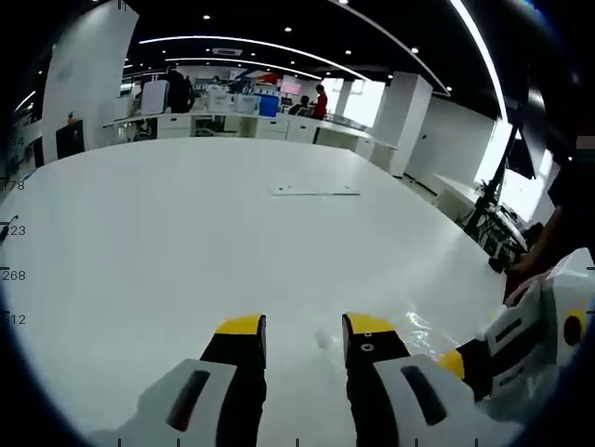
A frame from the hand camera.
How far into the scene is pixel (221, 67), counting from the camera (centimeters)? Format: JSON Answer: {"result_cm": 473.4}
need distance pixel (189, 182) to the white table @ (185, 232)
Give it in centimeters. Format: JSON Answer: {"result_cm": 20.0}
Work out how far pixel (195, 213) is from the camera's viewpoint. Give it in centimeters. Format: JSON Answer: {"result_cm": 34.9}
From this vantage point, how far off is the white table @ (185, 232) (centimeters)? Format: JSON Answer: {"result_cm": 30.2}
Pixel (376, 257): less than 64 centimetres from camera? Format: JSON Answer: {"result": true}
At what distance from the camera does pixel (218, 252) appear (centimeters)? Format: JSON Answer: {"result_cm": 28.8}
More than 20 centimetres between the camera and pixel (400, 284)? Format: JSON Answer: {"result": true}
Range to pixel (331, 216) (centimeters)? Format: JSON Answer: {"result_cm": 46.3}
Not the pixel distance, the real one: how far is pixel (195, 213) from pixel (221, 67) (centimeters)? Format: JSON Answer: {"result_cm": 735.9}
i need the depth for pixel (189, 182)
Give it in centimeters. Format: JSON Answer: {"result_cm": 43.9}
